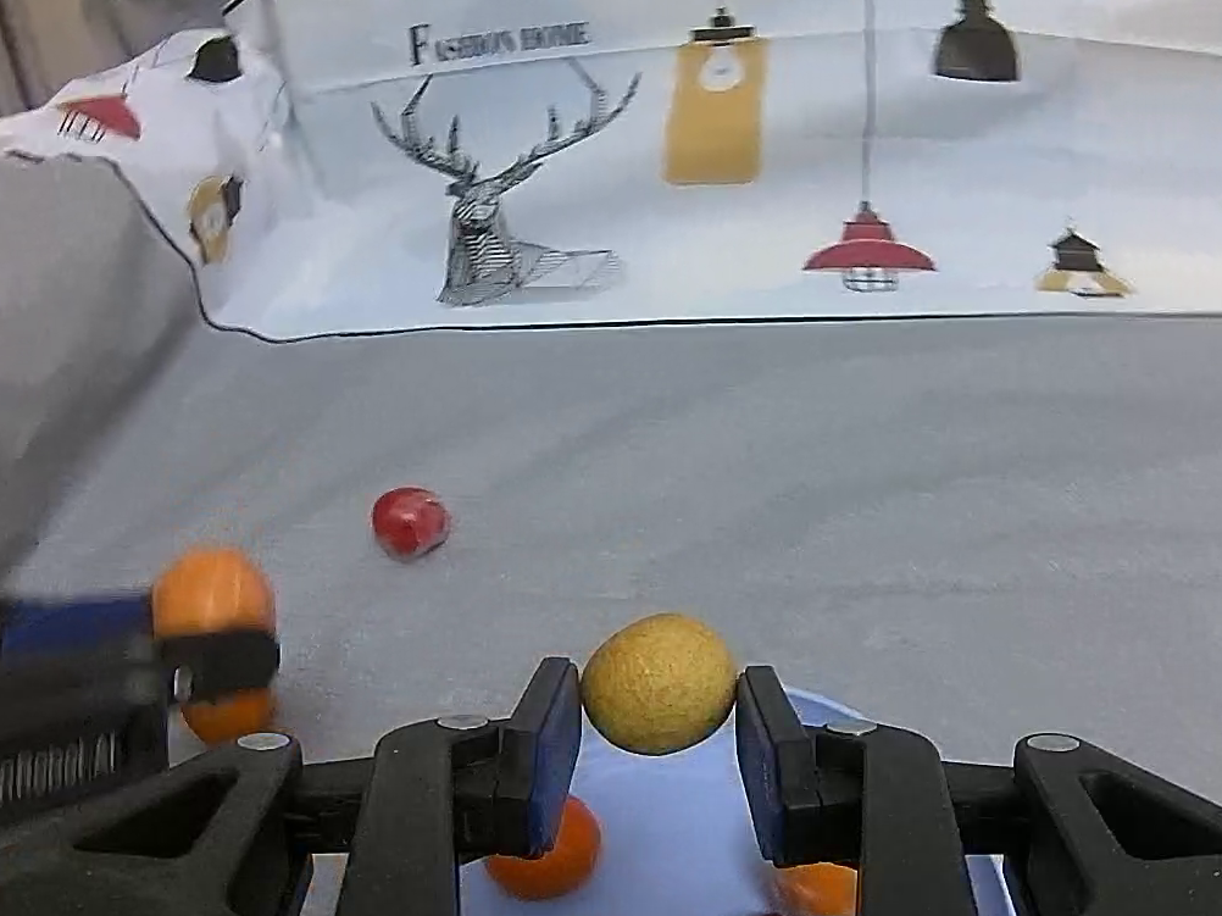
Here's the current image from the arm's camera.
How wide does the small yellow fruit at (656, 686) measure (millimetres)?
approx. 24 millimetres
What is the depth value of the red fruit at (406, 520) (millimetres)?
approx. 387 millimetres
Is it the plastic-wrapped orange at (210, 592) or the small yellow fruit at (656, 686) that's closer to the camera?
the small yellow fruit
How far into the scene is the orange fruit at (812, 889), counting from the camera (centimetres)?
approx. 23.5 centimetres
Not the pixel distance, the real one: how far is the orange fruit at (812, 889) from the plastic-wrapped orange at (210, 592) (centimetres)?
approx. 18.0 centimetres
